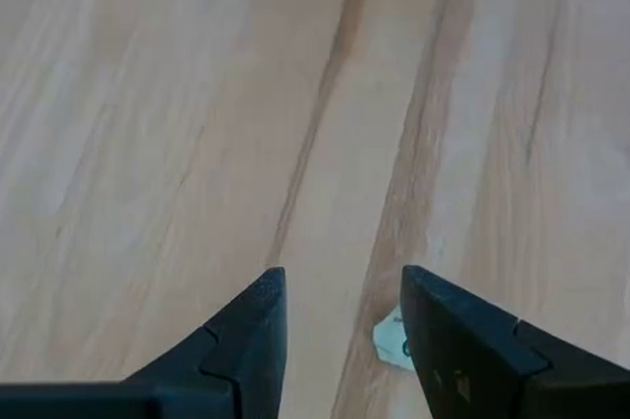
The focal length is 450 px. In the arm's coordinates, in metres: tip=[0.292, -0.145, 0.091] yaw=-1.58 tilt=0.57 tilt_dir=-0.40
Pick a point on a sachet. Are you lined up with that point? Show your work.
Sachet: pixel (388, 339)
Spot straight below the gripper: (270, 281)
Offset right in the picture ≈ 0.057 m
Offset up in the picture ≈ -0.027 m
Picture right, in the arm's axes = (cos(yaw), sin(yaw)) = (cos(-1.58), sin(-1.58)) = (-0.009, -1.000)
Picture up, in the arm's axes = (-sin(yaw), cos(yaw)) = (1.000, -0.009)
Move = offset right × picture right + offset up × picture up = 0.057 × (-0.009, -1.000) + (-0.027) × (1.000, -0.009) = (-0.028, -0.057) m
New position = tip + move = (0.292, -0.145) + (-0.028, -0.057) = (0.264, -0.202) m
Length of the move = √((-0.028)² + (-0.057)²) = 0.064 m
Lined up (within 0.02 m)? 0.064 ≥ 0.02, so no
